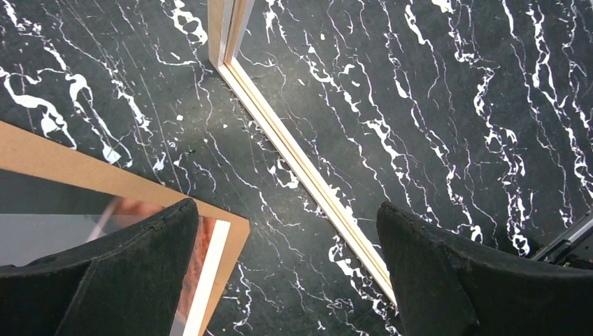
Prompt: Check whether the distance from the camera to pixel (309, 134) exceeds 60 centimeters.
[a] Yes
[b] No
Response: b

Prompt: What is the distance between the camera and pixel (424, 160)?
[a] 22.1 centimeters
[b] 40.6 centimeters
Response: b

Prompt: How much farther away does pixel (452, 24) sit than pixel (32, 87)?
[a] 2.7 centimeters
[b] 1.4 centimeters
[c] 10.6 centimeters
[d] 5.3 centimeters
Response: c

Prompt: How far does pixel (98, 304) lie from the point of view of this shot?
[a] 16.4 centimeters
[b] 11.0 centimeters
[c] 7.3 centimeters
Response: c

Prompt: quick check: pixel (427, 269) or pixel (210, 168) closer to cam?
[a] pixel (427, 269)
[b] pixel (210, 168)
Response: a

Prompt: What is the Euclidean distance between pixel (32, 87) and pixel (427, 269)?
[a] 36.9 centimeters
[b] 69.3 centimeters
Response: a

